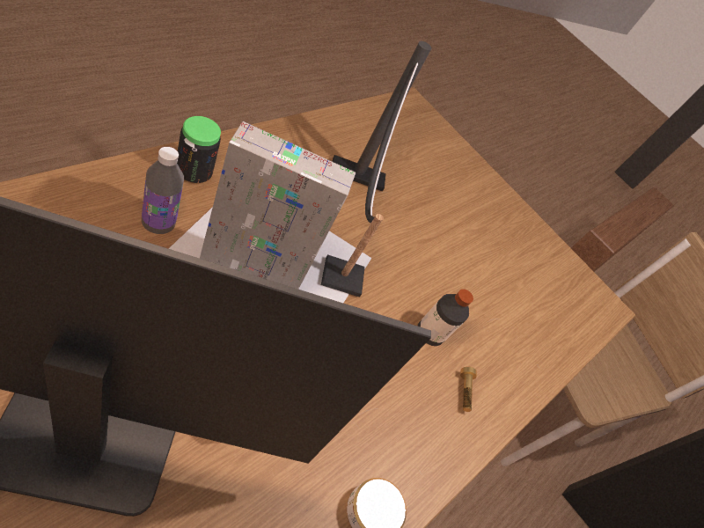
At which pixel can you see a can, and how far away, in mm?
(377, 505), 806 mm

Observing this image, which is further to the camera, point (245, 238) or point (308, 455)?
point (245, 238)

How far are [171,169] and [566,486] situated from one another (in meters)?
1.858

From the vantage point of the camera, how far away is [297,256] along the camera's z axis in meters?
0.906

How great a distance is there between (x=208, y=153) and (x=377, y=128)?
1.174 feet

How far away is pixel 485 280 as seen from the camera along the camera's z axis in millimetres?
1224

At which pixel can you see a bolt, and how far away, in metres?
(467, 386), 1.008 metres

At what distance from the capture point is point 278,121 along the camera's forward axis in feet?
4.215

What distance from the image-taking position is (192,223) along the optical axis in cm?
102.6

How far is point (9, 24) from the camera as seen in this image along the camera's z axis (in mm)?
2379

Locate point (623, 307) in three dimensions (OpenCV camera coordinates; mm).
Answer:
(668, 107, 1347)

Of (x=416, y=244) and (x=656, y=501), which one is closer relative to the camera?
(x=416, y=244)

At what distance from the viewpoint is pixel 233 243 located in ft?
3.008

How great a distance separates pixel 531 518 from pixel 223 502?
58.97 inches

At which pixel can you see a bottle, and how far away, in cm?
(162,193), 90.2 cm

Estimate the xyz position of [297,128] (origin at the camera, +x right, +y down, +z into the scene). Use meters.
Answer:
(-0.130, -0.322, 1.296)

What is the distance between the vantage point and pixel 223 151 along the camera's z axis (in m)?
1.163

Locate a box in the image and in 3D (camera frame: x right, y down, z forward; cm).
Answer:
(273,207), at (-12.0, -8.7, 83.5)

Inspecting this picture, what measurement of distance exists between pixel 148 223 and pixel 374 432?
0.533 m

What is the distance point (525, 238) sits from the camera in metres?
1.368

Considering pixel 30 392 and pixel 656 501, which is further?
pixel 656 501
